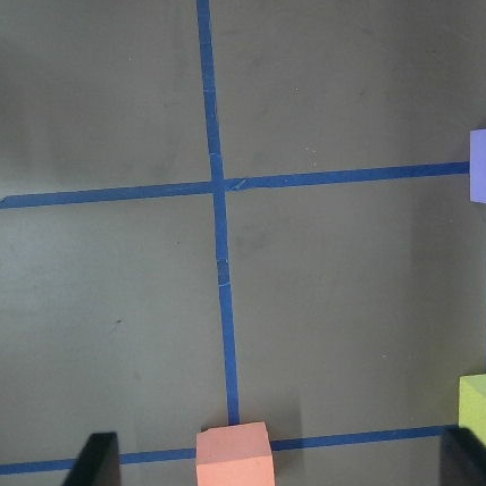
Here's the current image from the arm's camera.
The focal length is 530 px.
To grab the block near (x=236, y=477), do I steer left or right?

left

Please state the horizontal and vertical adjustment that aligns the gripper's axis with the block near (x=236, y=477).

13 mm left, then 150 mm down

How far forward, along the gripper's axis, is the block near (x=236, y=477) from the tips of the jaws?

approximately 245 mm

